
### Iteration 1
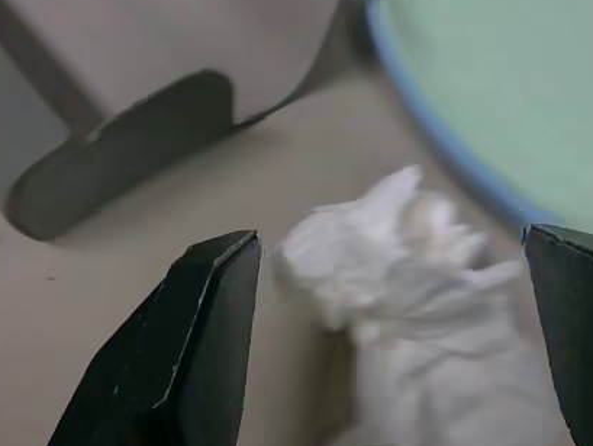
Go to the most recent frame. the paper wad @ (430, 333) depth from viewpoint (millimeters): 101

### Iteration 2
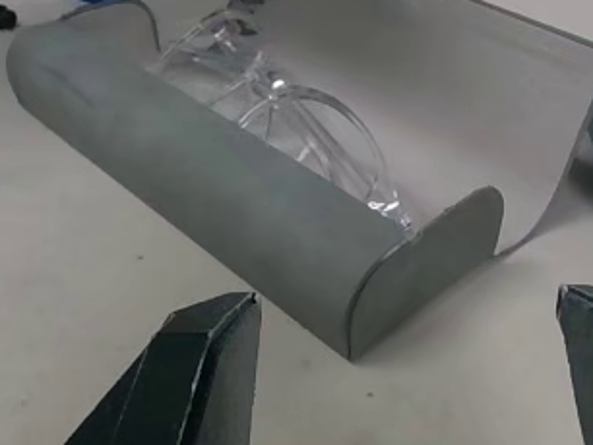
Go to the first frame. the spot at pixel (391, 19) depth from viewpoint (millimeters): 145
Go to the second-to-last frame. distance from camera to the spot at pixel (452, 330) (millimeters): 101
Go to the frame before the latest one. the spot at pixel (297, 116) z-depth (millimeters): 138
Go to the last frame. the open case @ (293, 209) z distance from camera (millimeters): 150
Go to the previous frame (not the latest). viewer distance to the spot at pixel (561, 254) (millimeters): 86
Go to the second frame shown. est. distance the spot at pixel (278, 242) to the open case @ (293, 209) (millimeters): 7
